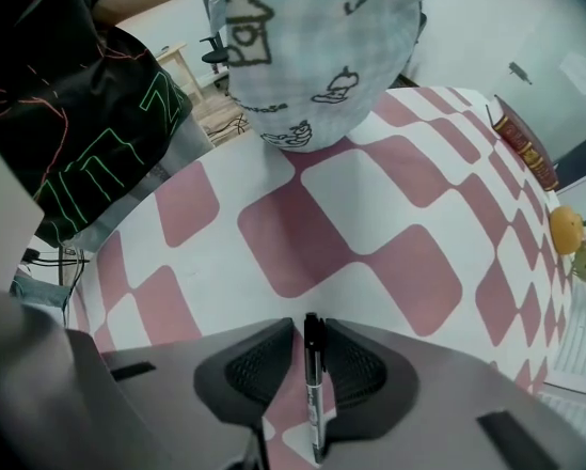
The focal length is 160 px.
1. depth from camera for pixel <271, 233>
The camera is 12.7 centimetres from pixel <271, 233>.
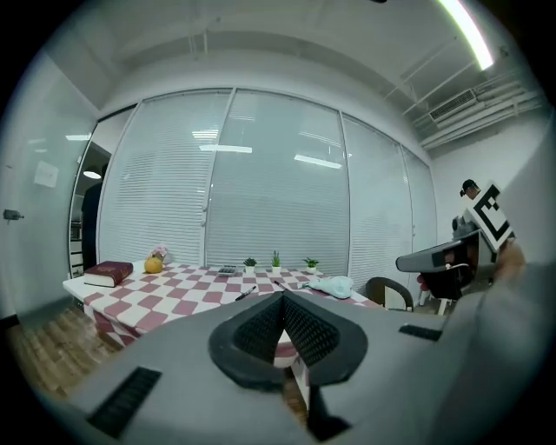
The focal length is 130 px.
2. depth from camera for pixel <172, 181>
The camera is 75.6 centimetres from pixel <172, 181>.
